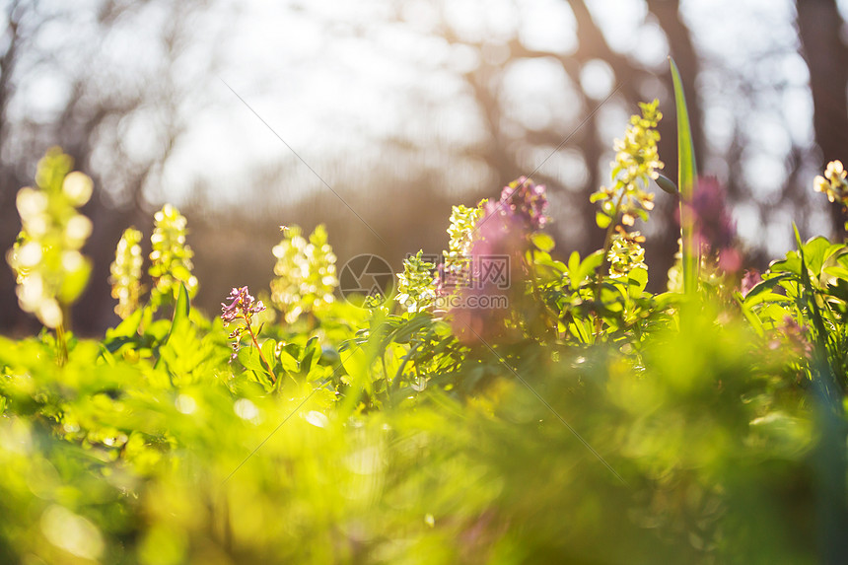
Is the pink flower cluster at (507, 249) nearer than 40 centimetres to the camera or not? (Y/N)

Y

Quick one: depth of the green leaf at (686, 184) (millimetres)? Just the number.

265

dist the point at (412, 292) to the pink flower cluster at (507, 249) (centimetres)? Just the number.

5.6

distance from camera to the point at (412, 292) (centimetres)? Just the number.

31.3

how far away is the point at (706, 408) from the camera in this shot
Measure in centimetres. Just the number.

15.7

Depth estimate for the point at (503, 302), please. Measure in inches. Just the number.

10.8

